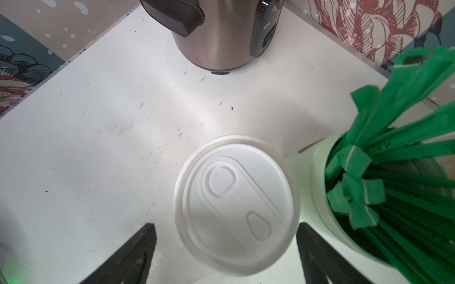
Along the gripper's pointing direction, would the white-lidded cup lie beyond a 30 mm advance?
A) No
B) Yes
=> A
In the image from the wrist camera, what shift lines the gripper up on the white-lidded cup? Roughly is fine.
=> Right 7 mm; up 11 mm
